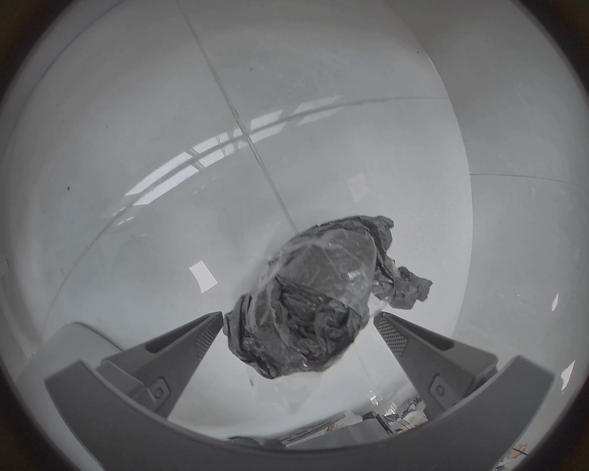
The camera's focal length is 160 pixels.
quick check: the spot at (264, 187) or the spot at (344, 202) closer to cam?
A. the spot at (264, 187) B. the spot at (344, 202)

A

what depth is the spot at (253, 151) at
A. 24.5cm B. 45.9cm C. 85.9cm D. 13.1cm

D

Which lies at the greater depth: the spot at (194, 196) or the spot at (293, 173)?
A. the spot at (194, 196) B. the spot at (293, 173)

B

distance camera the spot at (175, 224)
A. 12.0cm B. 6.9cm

A

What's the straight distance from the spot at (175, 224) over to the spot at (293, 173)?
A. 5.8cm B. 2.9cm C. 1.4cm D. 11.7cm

D

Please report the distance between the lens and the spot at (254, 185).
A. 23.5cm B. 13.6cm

B

